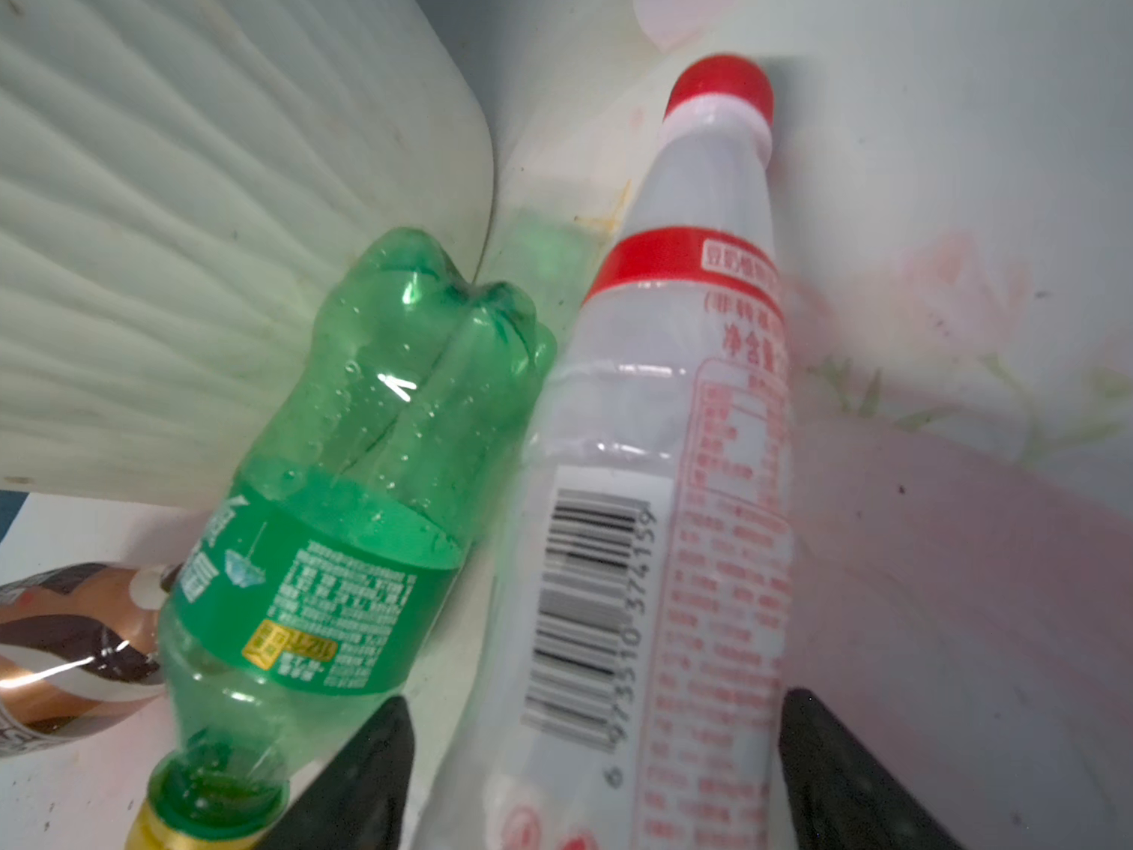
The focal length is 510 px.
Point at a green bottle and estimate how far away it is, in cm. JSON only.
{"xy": [365, 504], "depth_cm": 11.3}
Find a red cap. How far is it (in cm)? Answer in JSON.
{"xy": [722, 82], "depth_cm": 12.7}
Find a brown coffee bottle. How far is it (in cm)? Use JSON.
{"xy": [7, 660], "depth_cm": 15.9}
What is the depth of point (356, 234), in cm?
14.4
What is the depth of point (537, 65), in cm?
21.2
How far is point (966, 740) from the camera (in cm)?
9.6
